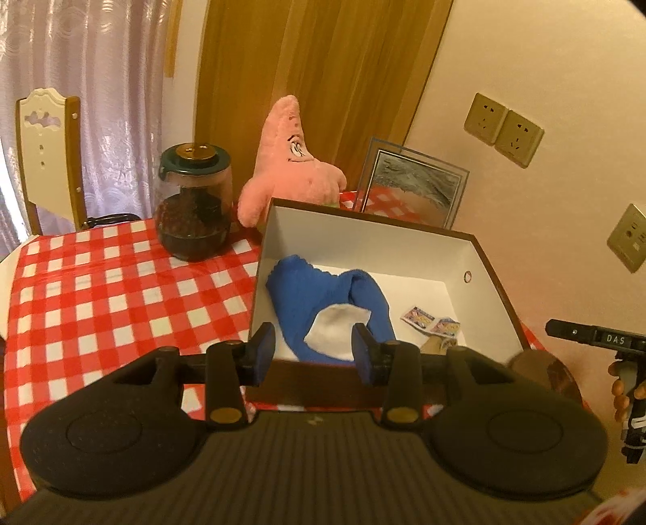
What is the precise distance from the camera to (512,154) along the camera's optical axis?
46.6cm

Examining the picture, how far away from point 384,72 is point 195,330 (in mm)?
581

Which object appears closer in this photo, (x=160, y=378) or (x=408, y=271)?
(x=160, y=378)

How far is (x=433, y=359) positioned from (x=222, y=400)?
0.067 metres

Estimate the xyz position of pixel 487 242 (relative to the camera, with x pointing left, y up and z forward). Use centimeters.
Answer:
(-36.5, 2.9, 56.2)

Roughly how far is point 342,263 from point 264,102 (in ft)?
0.995

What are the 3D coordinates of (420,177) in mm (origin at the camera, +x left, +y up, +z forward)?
(-209, 155, 556)

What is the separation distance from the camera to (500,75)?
1.429ft

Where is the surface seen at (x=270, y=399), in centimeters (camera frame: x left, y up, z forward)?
(4.8, -15.6, 30.0)

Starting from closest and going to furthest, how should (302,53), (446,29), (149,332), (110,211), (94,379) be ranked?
(94,379) < (149,332) < (302,53) < (446,29) < (110,211)

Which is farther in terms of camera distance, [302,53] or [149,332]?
[302,53]

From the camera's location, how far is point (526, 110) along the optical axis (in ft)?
1.362

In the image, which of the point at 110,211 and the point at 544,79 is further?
the point at 110,211

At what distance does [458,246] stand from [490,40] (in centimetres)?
44.7

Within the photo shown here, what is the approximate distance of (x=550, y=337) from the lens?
44.8 centimetres

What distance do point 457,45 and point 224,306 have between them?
69.9 centimetres

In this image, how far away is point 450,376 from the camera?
0.251ft

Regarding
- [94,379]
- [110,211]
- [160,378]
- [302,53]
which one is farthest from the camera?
[110,211]

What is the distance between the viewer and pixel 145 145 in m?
1.113

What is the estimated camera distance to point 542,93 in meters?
0.374

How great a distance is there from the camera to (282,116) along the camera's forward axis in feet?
1.498

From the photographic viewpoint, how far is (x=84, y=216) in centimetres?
68.6

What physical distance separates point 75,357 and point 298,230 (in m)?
0.366
